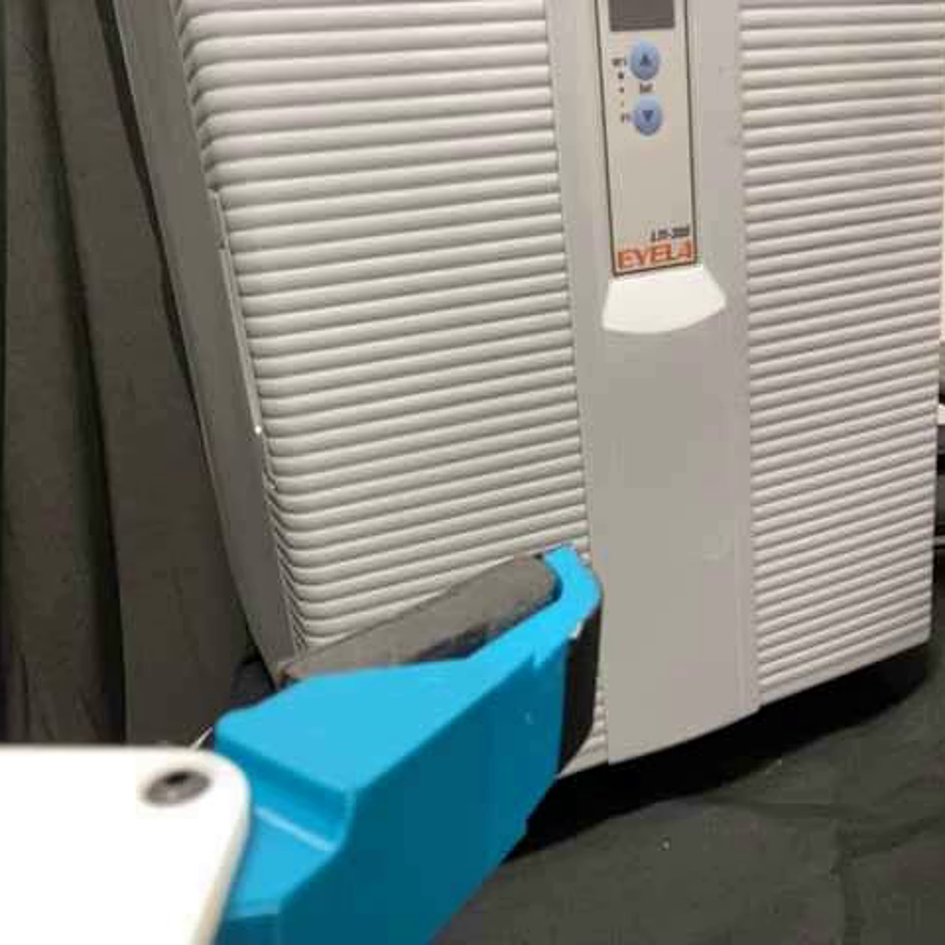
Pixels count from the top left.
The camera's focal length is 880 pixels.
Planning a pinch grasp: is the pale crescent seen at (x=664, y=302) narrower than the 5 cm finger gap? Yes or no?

yes

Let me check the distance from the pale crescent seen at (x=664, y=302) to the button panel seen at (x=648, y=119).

That's roughly 6.4 cm.

